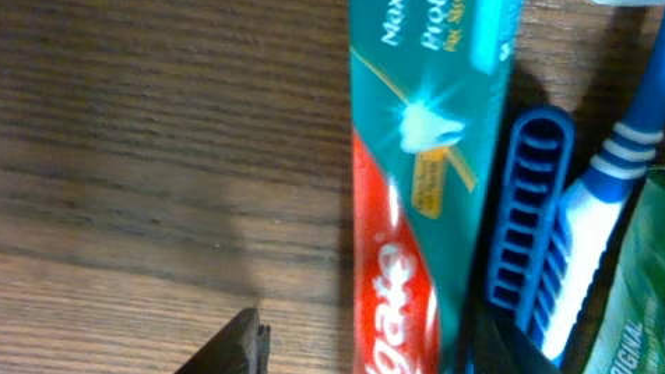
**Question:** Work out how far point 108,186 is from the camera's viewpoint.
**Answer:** Seen from the camera, point 108,186 lies at a depth of 0.10 m.

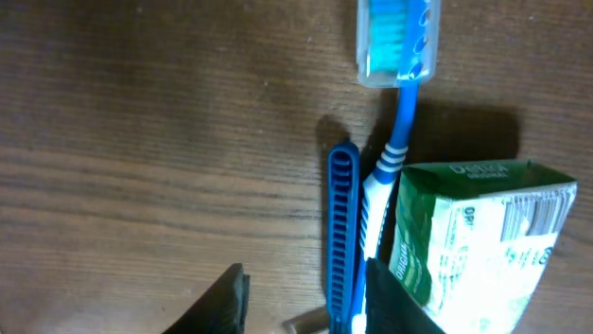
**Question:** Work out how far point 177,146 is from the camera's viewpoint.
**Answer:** Seen from the camera, point 177,146 lies at a depth of 0.12 m.

